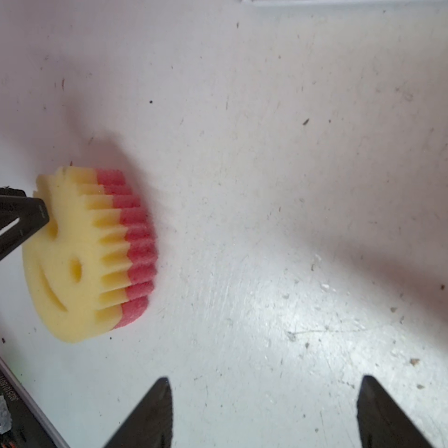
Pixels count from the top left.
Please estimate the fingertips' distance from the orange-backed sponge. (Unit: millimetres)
The fingertips are 131 millimetres from the orange-backed sponge.

